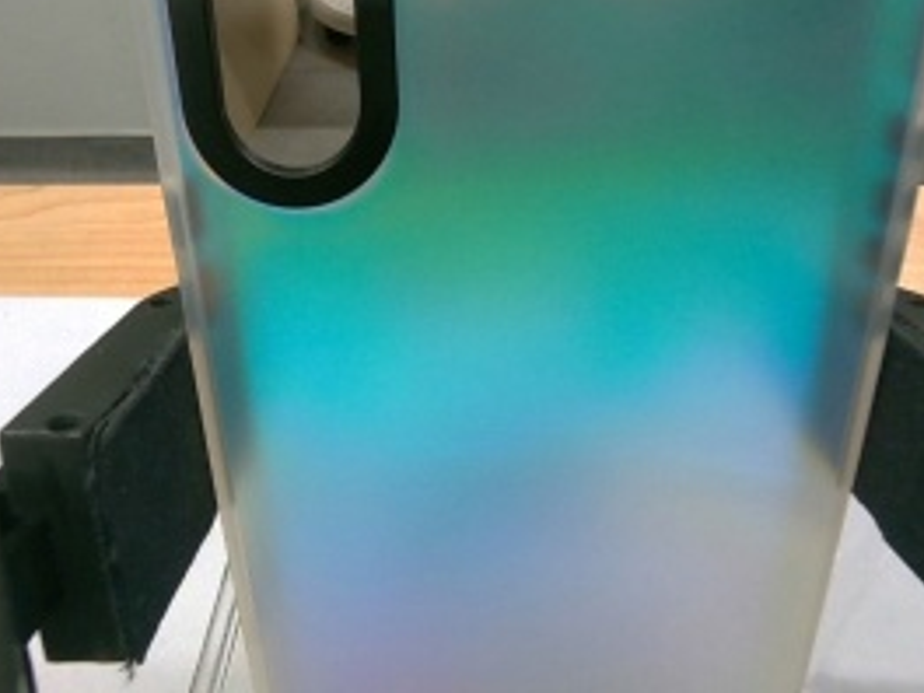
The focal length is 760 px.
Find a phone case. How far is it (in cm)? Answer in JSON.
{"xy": [540, 316], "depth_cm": 6.9}
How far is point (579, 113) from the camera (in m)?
0.060
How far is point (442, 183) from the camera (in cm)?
6.3
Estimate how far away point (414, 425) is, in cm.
7.4
